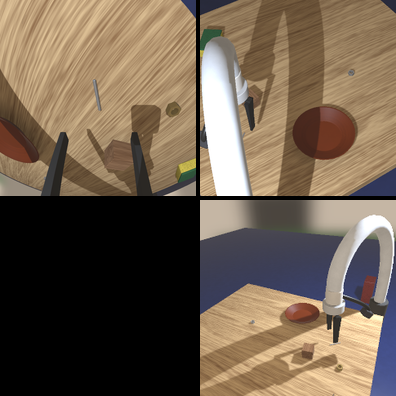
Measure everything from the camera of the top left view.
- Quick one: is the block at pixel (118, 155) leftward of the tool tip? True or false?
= false
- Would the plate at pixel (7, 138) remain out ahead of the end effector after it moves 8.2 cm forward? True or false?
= false
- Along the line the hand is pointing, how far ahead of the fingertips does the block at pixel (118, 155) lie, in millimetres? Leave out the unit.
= 16
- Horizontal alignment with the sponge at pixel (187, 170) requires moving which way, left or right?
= right
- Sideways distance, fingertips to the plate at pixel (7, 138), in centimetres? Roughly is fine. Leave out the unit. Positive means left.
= 21
